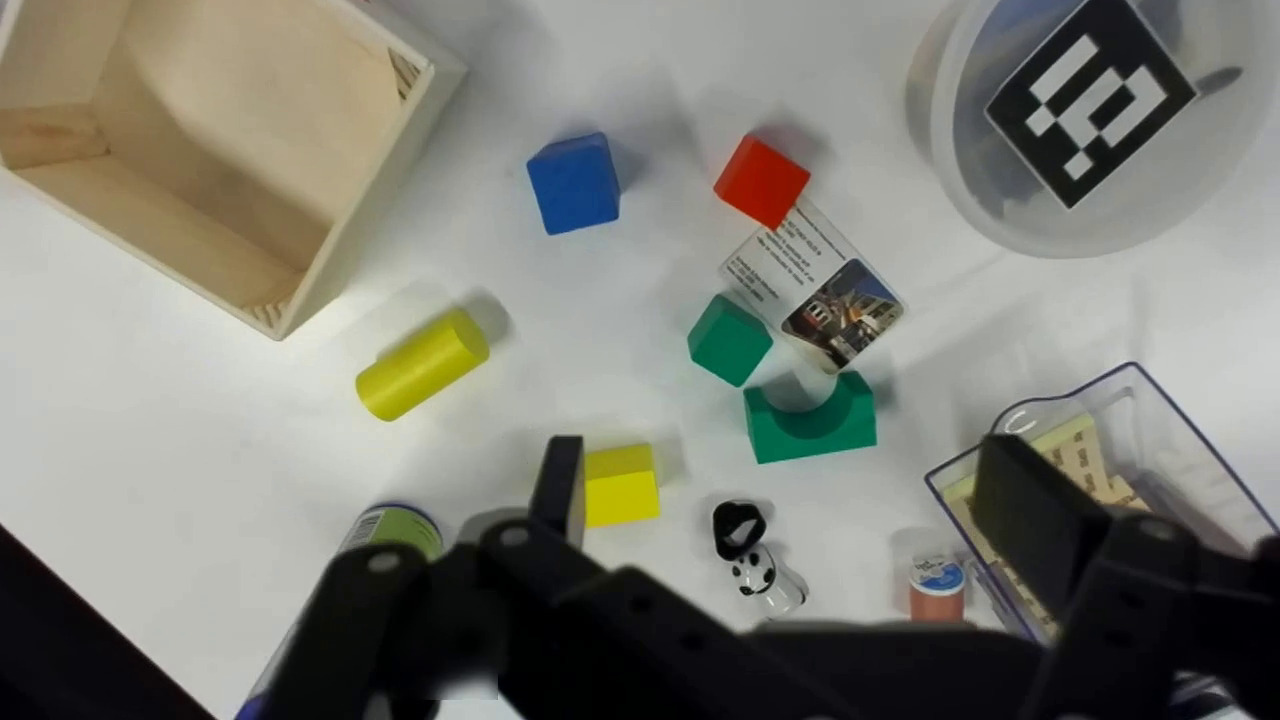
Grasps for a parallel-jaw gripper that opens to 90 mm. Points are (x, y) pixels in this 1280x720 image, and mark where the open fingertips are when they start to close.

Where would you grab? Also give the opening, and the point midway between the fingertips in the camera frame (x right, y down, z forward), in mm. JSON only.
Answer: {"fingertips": [[395, 319], [457, 395]], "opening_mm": 49, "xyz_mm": [-110, -4, 369]}

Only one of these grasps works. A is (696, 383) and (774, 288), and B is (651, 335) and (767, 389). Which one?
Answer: A

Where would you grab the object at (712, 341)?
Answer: [[683, 304], [769, 358]]

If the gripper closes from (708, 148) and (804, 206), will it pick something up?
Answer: Yes

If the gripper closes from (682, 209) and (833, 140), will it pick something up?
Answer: Yes

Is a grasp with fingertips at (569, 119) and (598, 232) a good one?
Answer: Yes

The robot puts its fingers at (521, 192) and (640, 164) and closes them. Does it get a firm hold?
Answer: Yes

